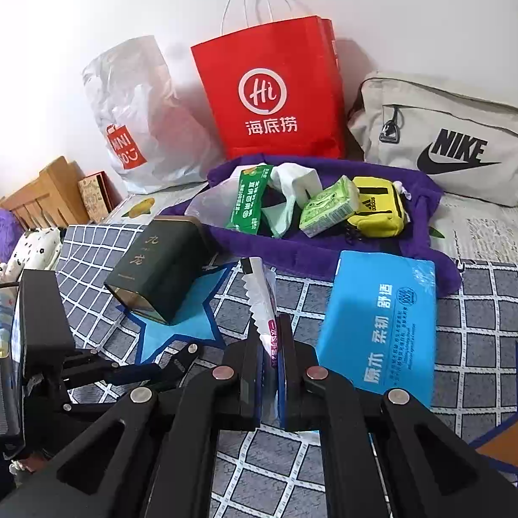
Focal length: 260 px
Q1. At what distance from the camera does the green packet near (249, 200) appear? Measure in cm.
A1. 35.0 cm, roughly.

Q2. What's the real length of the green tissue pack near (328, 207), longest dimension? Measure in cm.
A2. I'd put the green tissue pack near (328, 207) at 8.3 cm.

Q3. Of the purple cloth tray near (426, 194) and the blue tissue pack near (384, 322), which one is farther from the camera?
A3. The purple cloth tray is the farther one.

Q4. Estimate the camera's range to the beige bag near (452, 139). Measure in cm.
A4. It's about 28.9 cm away.

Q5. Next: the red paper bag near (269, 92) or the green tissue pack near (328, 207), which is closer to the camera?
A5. Going with the green tissue pack.

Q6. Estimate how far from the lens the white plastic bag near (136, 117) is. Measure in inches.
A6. About 14.8 in from the camera.

